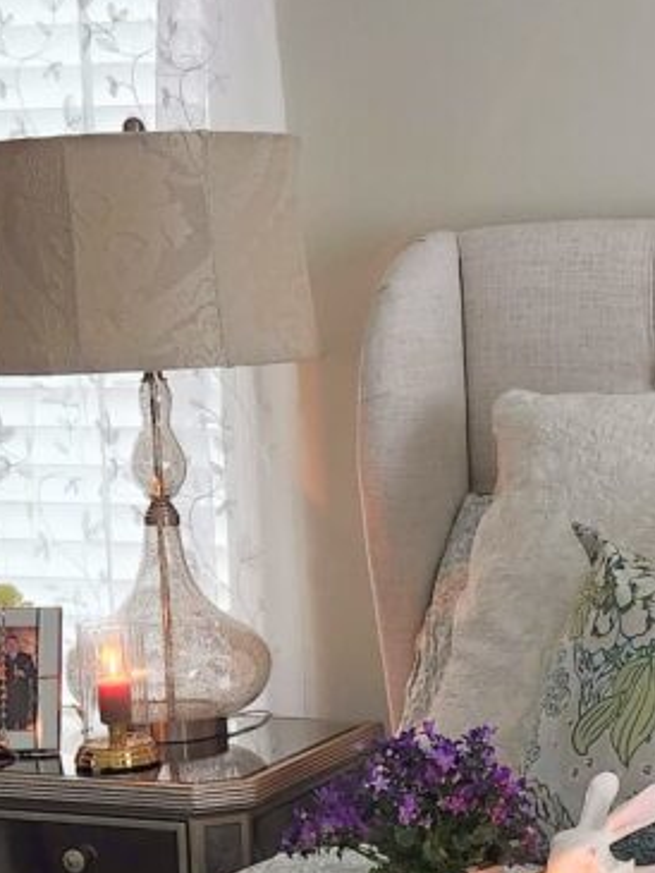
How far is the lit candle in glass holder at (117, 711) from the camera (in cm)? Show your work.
Edges: (114, 628), (119, 776)
True size ≈ 20.7 cm
Size in pixels = √((119 - 114)² + (776 - 628)²) = 148 px
Focal length ≈ 1990 px
Distance = focal length · true size / size in pixels = 1990 · 20.7 / 148 = 278.3 cm
